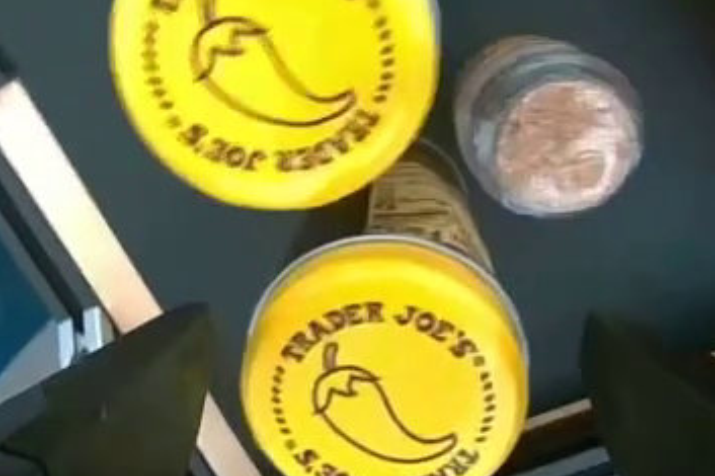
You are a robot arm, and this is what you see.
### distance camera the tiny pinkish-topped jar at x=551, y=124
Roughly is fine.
14 cm.

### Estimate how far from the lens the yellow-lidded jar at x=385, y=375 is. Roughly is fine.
11 cm.

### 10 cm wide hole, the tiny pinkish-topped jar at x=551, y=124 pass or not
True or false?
True.

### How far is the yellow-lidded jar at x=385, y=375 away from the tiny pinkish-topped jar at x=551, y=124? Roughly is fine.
7 cm.

